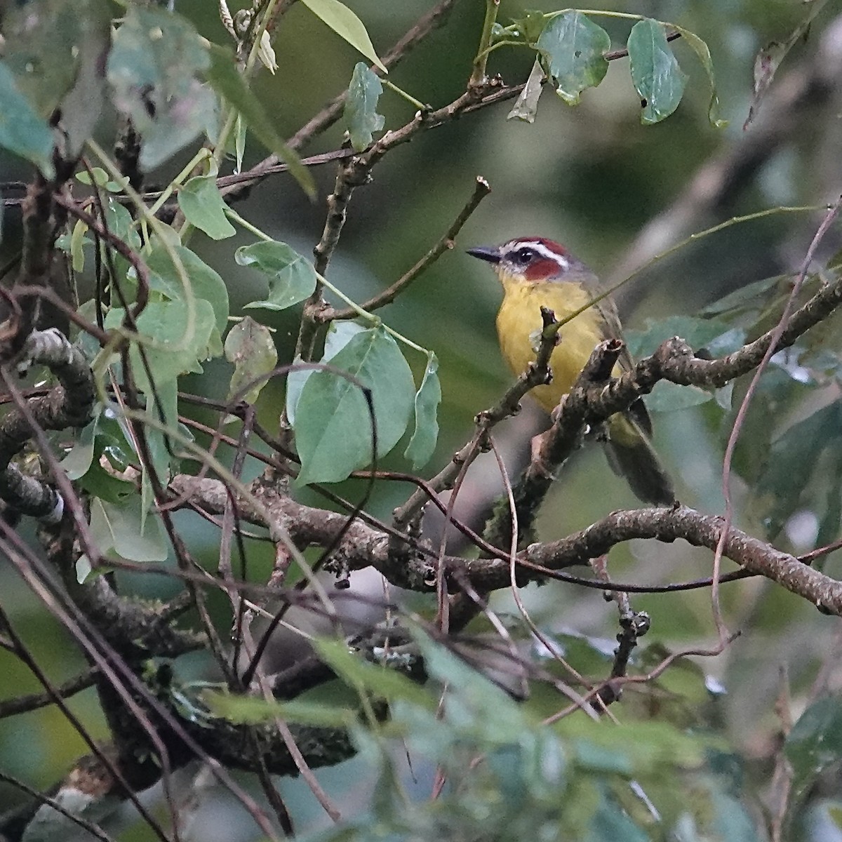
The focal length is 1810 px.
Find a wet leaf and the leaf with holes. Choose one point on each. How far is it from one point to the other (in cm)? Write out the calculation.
Wet leaf: pixel (654, 71), depth ≈ 71.5 cm
Leaf with holes: pixel (160, 81), depth ≈ 59.0 cm
Offset in the image plane ≈ 17.9 cm
Depth offset = 71.5 − 59.0 = 12.5 cm
Total distance = √(offset in the image plane² + depth offset²) = √(17.9² + 12.5²) = 21.8 cm
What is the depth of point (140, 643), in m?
0.846
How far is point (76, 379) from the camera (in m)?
0.675
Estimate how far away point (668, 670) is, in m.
0.879
